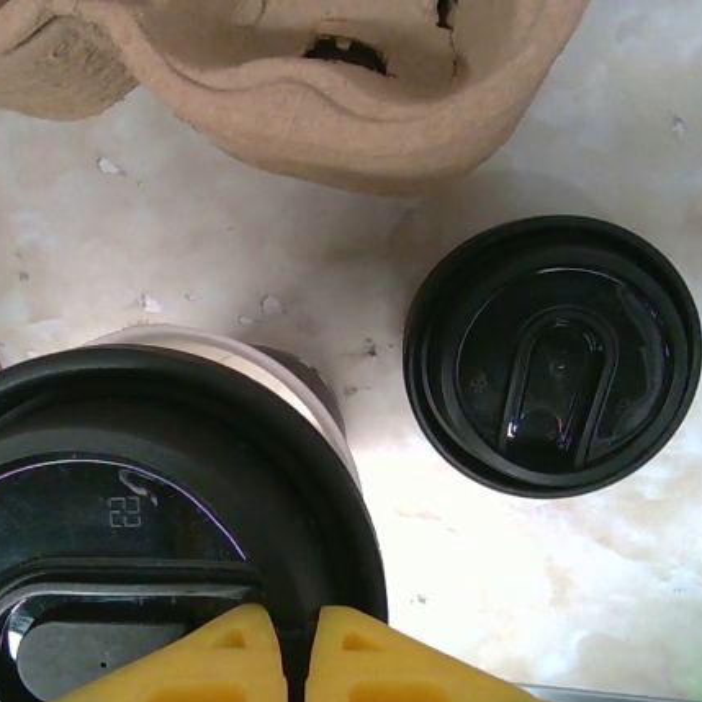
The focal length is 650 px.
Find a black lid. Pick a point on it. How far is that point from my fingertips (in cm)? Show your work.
Where the fingertips would meet: at (299, 642), depth ≈ 9.3 cm
Black lid: at (553, 334), depth ≈ 18.8 cm
Ahead = object depth - fingertip depth = 18.8 - 9.3 = 9.5 cm
Right of the fingertips ≈ 7.5 cm
Down from the fingertips ≈ -5.4 cm
Straight-line distance = √(ahead² + right² + down²) = √(9.5² + 7.5² + (-5.4)²) = 13.3 cm
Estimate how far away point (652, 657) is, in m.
0.24
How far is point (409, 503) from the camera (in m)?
0.25
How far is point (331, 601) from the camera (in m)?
0.10
